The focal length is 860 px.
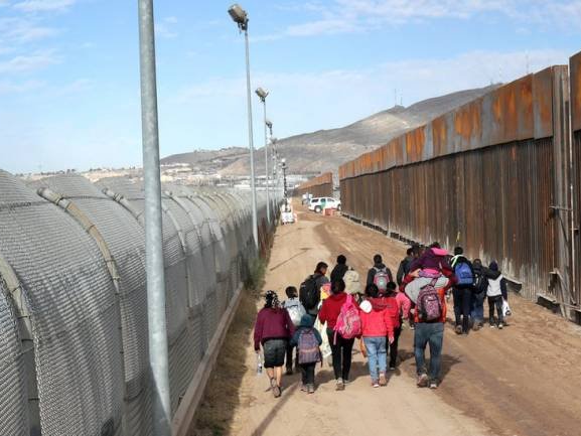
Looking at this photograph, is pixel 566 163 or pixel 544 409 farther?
pixel 566 163

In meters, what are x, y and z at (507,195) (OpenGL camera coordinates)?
(5.47, 0.56, -21.61)

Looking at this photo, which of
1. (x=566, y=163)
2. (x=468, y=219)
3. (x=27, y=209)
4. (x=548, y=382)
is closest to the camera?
(x=27, y=209)

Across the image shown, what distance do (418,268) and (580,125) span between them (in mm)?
5339

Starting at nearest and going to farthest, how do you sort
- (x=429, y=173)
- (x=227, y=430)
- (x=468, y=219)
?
(x=227, y=430)
(x=468, y=219)
(x=429, y=173)

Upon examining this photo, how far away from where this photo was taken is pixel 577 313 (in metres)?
16.5

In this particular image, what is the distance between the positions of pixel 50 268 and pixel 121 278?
6.12 feet

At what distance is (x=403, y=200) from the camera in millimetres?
41515

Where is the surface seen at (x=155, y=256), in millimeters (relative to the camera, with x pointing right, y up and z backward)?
(-1072, -304, -6783)

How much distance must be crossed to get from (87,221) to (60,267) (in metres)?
1.38

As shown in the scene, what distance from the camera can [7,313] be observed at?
3615mm

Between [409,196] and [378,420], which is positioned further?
[409,196]

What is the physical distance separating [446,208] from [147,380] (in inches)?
942

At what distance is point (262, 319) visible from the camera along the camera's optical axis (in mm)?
11410

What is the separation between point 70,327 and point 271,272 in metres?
25.2

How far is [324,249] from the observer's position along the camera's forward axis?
39150 mm

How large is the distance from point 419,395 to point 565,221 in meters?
7.29

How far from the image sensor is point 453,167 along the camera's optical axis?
28.8m

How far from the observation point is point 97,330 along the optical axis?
17.0 feet

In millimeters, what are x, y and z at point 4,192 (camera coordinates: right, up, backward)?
(-1551, 137, -4620)

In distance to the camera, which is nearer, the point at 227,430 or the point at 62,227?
the point at 62,227

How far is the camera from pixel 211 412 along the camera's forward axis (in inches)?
421

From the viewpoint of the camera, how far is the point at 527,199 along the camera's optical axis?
788 inches
